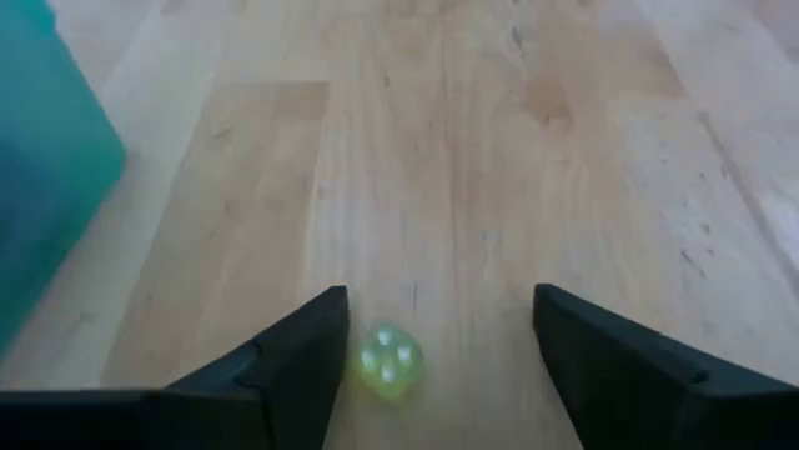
Prompt: What gripper opening do I need for the small yellow-green die at <391, 363>? Reply in plain English.
Response: 16 mm

